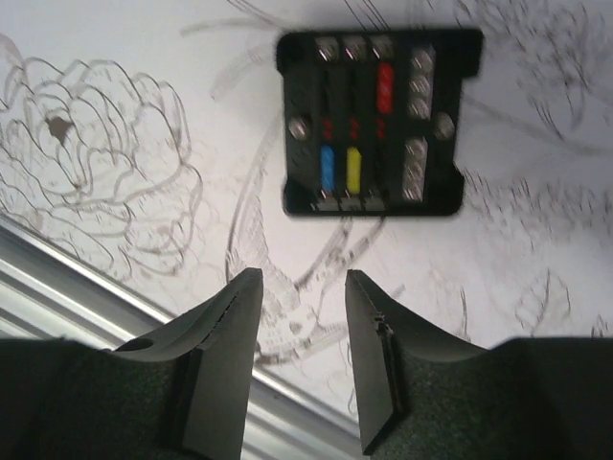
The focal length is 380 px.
| required lateral move for the fuse box at (379, 121) | right |
| sideways move to the aluminium rail at (56, 278) | left 16.5 centimetres |
| end effector advance needed to reach the aluminium rail at (56, 278) | 5.6 centimetres |
